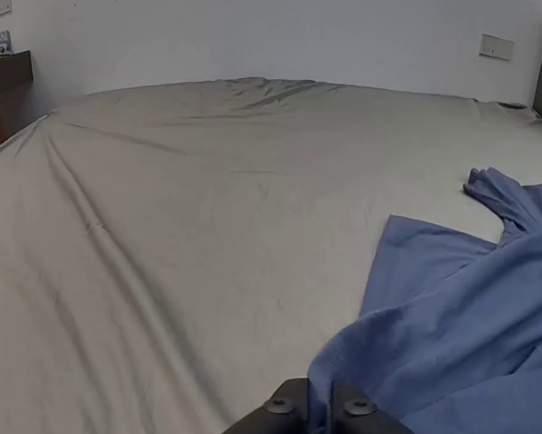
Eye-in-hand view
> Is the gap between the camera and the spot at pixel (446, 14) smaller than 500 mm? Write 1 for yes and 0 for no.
0
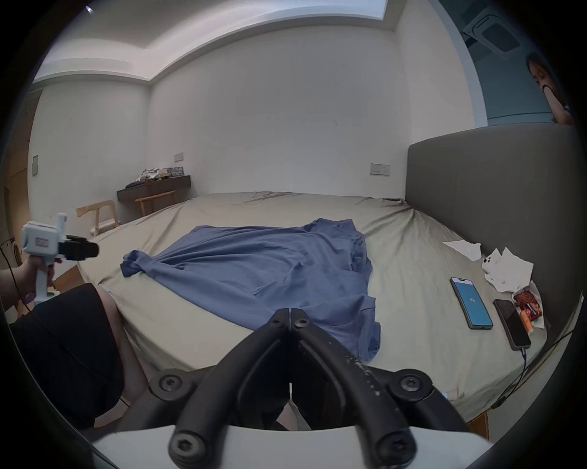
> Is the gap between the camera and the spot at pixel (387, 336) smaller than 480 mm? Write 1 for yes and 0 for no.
1
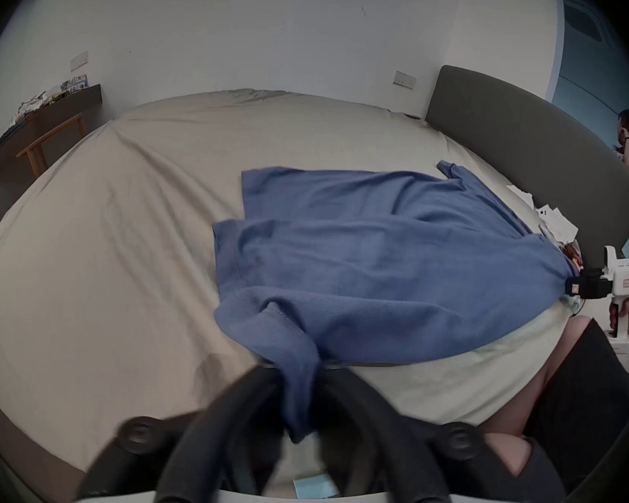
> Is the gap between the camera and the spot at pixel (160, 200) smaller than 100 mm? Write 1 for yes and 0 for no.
0
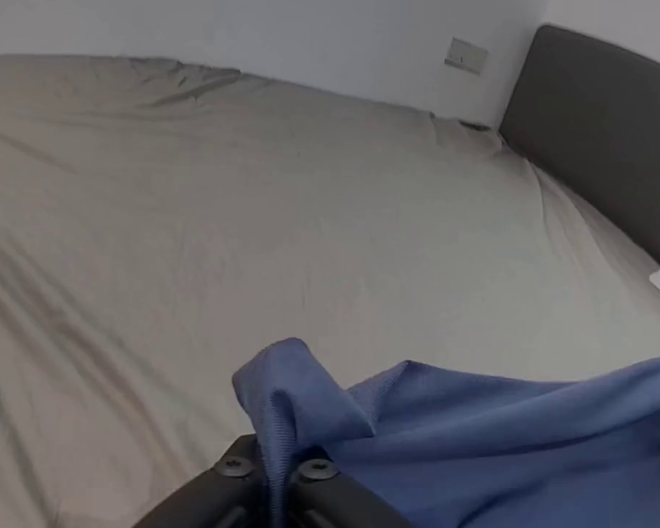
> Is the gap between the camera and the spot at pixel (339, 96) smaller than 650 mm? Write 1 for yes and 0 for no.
0
